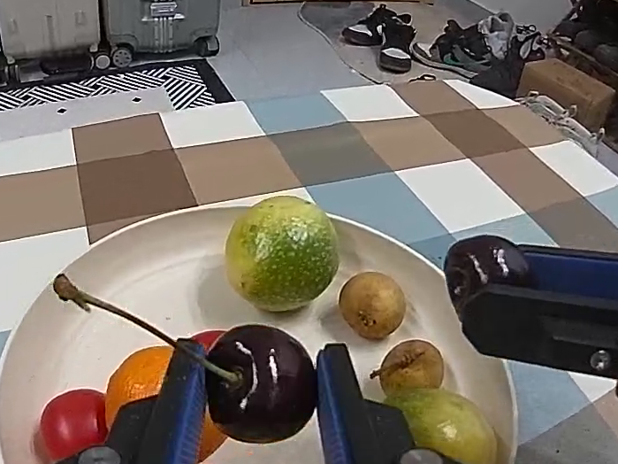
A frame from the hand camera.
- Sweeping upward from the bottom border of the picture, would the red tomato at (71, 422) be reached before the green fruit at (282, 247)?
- Yes
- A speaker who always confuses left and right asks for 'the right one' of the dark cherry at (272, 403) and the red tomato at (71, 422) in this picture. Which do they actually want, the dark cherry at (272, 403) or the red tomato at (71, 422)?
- The red tomato
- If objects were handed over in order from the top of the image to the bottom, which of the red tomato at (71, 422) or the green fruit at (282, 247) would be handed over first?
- The green fruit
